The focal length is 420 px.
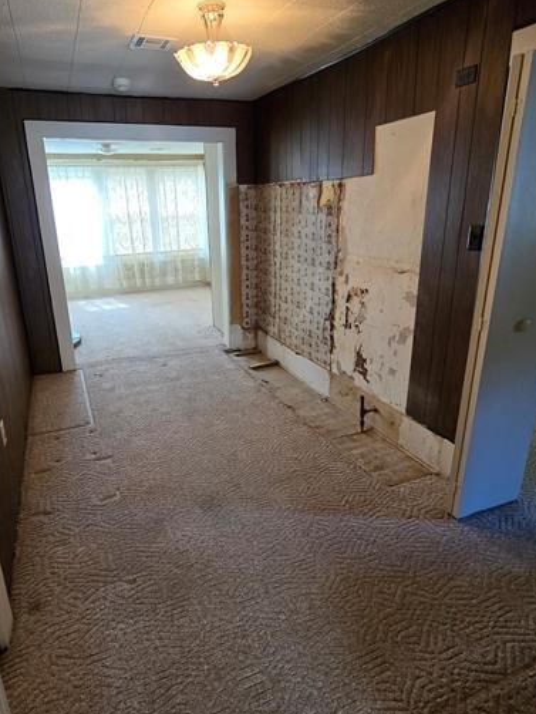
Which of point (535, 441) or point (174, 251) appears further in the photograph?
point (174, 251)

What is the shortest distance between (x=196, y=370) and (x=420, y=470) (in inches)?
79.9

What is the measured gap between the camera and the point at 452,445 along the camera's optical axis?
235 cm

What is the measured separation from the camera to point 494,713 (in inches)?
52.8

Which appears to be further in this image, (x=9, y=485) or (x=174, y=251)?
(x=174, y=251)

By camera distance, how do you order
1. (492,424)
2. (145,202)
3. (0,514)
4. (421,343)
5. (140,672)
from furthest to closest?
(145,202)
(421,343)
(492,424)
(0,514)
(140,672)

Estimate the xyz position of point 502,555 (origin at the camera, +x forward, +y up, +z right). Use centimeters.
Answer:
(191, -83, 98)

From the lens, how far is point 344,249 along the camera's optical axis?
9.46 feet

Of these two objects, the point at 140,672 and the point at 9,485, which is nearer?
the point at 140,672

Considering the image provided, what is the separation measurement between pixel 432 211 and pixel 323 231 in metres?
0.95

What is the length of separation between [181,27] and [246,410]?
232 centimetres

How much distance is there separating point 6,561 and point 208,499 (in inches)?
35.5

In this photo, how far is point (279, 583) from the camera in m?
1.74

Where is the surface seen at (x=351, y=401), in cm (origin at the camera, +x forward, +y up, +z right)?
(306, -31, 58)

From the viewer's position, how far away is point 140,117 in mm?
3360

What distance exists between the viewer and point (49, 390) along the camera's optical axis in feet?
10.9

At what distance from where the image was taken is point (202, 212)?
273 inches

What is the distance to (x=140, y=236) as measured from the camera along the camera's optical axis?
6.62 meters

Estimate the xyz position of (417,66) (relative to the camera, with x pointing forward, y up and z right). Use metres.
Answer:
(2.16, 1.50, 0.76)

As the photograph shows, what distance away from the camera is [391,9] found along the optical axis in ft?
6.48

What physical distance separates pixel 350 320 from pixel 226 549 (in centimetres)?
171

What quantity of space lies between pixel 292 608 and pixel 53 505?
4.18 ft

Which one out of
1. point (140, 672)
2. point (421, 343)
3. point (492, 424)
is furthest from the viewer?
point (421, 343)
